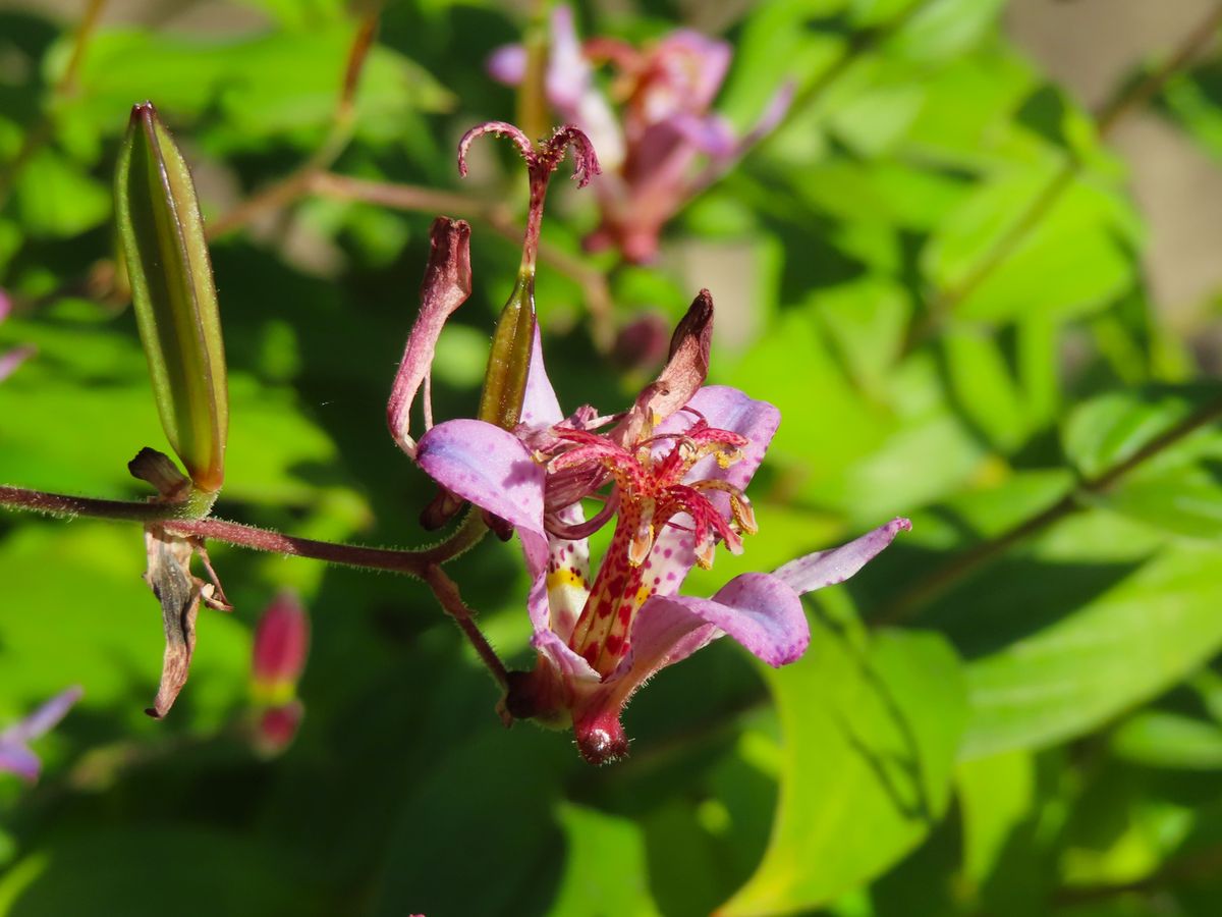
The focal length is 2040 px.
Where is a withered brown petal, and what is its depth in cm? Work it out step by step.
Pixel: (173, 610)
Opposite edges: (164, 530), (169, 710)
Size in the image = sqrt((169 - 164)^2 + (710 - 530)^2) = 180 px
Actual size: about 1.3 cm
Depth = focal length * actual size / size in the image = 2040 * 1.3 / 180 = 14.7 cm
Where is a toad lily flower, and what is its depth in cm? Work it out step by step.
Pixel: (650, 540)
Opposite edges: (537, 338), (624, 753)
Size in the image = sqrt((624 - 537)^2 + (753 - 338)^2) = 424 px
Actual size: about 3.3 cm
Depth = focal length * actual size / size in the image = 2040 * 3.3 / 424 = 15.9 cm
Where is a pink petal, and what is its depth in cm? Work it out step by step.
Pixel: (685, 635)
Opposite edges: (573, 717), (788, 588)
Size in the image = sqrt((788 - 573)^2 + (717 - 588)^2) = 251 px
Actual size: about 1.9 cm
Depth = focal length * actual size / size in the image = 2040 * 1.9 / 251 = 15.4 cm
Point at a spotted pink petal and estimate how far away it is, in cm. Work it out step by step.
Pixel: (708, 469)
Opposite edges: (659, 593), (744, 395)
Size in the image = sqrt((744 - 659)^2 + (593 - 395)^2) = 215 px
Actual size: about 1.7 cm
Depth = focal length * actual size / size in the image = 2040 * 1.7 / 215 = 16.1 cm
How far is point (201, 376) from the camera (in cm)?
14.5
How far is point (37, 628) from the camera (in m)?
0.229
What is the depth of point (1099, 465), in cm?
21.6
